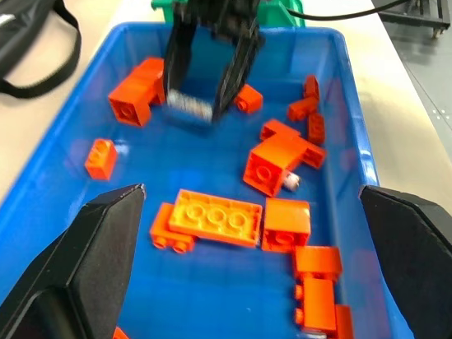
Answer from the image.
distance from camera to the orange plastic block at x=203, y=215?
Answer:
0.221 metres.
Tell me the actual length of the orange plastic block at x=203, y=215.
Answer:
0.059 metres.
